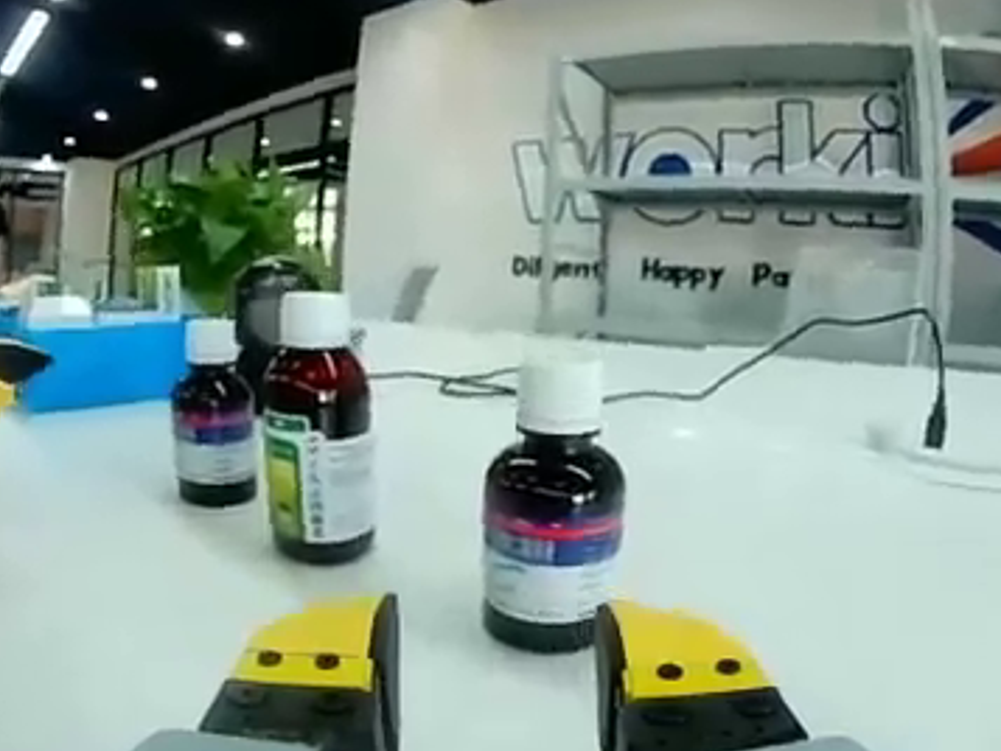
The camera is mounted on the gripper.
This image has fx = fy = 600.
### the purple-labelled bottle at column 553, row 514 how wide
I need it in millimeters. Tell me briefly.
About 46 millimeters, judging by the image.

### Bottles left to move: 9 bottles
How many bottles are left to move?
There are 9 bottles left to move.

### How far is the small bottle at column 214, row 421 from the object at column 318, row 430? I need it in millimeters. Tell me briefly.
About 99 millimeters.

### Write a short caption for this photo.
A yellow and black gripper faces three white-capped bottles on a white table.

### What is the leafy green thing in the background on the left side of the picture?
A plant

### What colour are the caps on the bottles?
The bottle caps are white.

